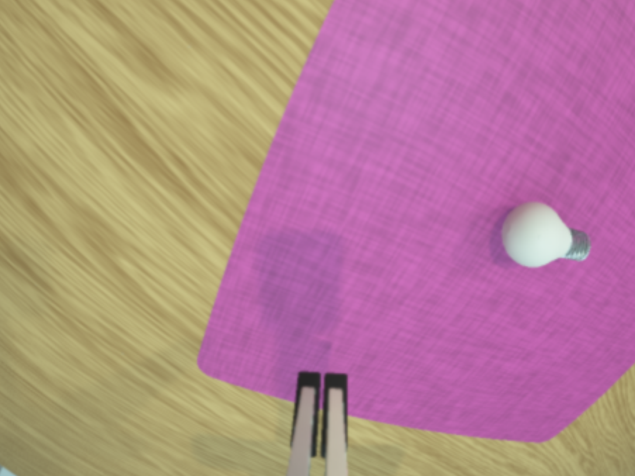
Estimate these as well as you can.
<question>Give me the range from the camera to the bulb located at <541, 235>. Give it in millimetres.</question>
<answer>about 124 mm</answer>
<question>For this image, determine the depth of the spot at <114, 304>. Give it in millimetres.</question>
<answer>about 179 mm</answer>
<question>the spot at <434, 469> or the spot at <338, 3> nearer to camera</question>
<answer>the spot at <338, 3></answer>
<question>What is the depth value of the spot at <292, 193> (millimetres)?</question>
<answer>about 145 mm</answer>
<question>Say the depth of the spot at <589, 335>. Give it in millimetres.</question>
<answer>about 186 mm</answer>
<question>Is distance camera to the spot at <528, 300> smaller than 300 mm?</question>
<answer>yes</answer>
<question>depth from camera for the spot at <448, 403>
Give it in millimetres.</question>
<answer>about 213 mm</answer>
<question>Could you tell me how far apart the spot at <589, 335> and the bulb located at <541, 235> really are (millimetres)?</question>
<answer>about 124 mm</answer>
